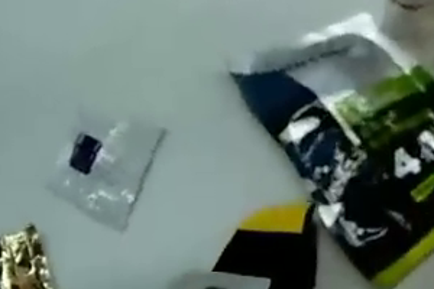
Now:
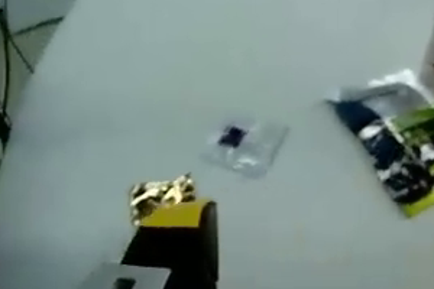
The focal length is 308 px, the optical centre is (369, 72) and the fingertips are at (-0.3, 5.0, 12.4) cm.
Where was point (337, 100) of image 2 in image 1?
[247, 72]
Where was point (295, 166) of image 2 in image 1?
[172, 204]
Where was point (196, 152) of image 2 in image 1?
[43, 179]
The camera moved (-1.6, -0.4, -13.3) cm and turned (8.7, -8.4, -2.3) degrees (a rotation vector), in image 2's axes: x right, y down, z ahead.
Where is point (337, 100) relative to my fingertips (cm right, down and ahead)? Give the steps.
Same point in image 1: (247, 72)
Lens distortion: too large to triangulate
Estimated depth ≈ 32.0 cm
Right of the camera = (x - centre x) * depth / focal length = (337 - 369) * 32.0 / 308 = -3.3 cm
Down from the camera = (y - centre y) * depth / focal length = (100 - 72) * 32.0 / 308 = 2.9 cm
Offset = (right, down, depth) - fingertips = (-3.3, 2.9, 32.0) - (-0.3, 5.0, 12.4) = (-3.0, -2.1, 19.6) cm
Would closing now pinch that exact spot? no
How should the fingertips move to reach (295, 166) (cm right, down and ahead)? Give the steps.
Same point in image 1: (172, 204)
Lens distortion: too large to triangulate
Estimated depth ≈ 24.8 cm
Right of the camera ≈ -6.3 cm
Down from the camera ≈ 8.0 cm
Offset = (right, down, depth) - fingertips = (-6.3, 8.0, 24.8) - (-0.3, 5.0, 12.4) = (-6.0, 3.0, 12.4) cm
Would closing now pinch that exact spot? no
